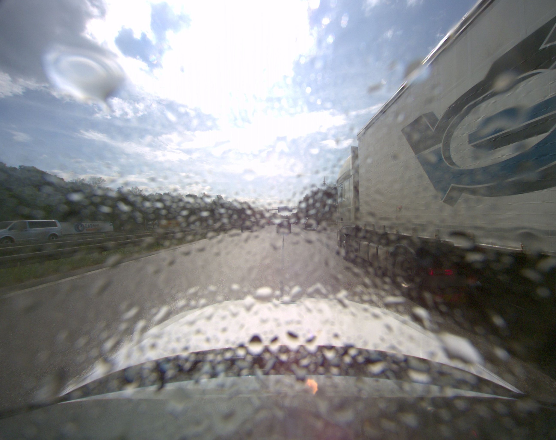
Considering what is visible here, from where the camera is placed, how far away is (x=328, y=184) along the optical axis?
232 ft

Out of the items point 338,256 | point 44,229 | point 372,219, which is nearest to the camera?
point 372,219

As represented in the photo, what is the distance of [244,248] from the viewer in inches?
448

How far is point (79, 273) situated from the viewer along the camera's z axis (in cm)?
694

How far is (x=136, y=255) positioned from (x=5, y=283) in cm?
438

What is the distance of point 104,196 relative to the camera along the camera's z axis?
7331 cm

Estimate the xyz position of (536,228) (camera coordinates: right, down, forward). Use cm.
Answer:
(233, 9, 191)

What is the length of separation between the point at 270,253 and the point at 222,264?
8.73ft

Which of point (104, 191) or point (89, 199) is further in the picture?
point (104, 191)

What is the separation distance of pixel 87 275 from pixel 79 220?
2871 inches

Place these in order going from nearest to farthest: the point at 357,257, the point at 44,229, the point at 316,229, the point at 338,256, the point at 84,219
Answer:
the point at 357,257 → the point at 338,256 → the point at 44,229 → the point at 316,229 → the point at 84,219

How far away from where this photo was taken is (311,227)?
28695 millimetres

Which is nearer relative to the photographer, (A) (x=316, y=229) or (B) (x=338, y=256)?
(B) (x=338, y=256)

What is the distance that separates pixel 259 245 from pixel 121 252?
262 inches

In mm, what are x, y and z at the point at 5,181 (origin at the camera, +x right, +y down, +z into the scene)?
(-66967, -8934, 50489)

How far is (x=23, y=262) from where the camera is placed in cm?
578

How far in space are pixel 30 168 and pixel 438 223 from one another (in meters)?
90.5

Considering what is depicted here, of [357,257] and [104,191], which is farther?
[104,191]

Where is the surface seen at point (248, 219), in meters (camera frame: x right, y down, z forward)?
(-4.28, 0.06, 26.97)

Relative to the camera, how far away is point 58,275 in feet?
20.1

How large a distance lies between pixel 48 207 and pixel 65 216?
59562mm

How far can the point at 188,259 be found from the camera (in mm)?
8538

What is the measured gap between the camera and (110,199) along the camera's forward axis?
76434mm
